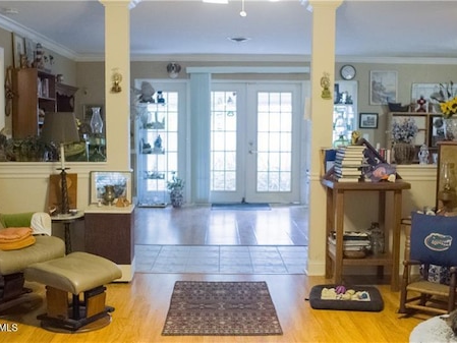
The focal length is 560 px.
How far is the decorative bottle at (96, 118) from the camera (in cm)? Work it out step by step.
Endpoints: (96, 106), (96, 134)
Actual size: about 34.0 cm
Size in the image = 134 - 106 = 28 px
Depth = focal length * actual size / size in the image = 560 * 34.0 / 28 = 680.0 cm
